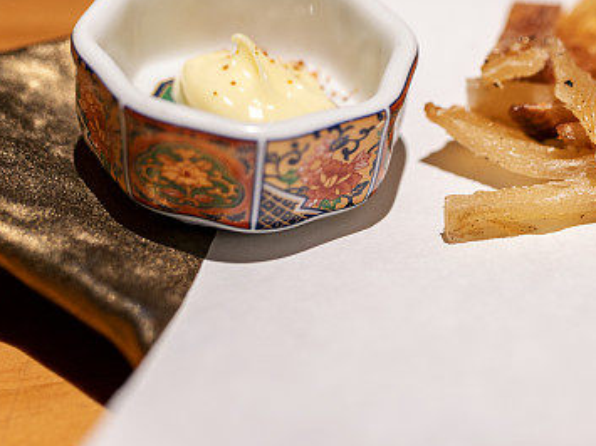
The white paper sheet @ (x=496, y=309) to the spot at (x=47, y=371), how far, in millimeters? Number only. 84
what is distance of the creamy sauce @ (x=249, y=84) to the camera
(in millimeters) Number only. 327
Tell me the distance from the camera to the white paper sheet @ (x=496, y=309). (in millimeters) Number only. 307
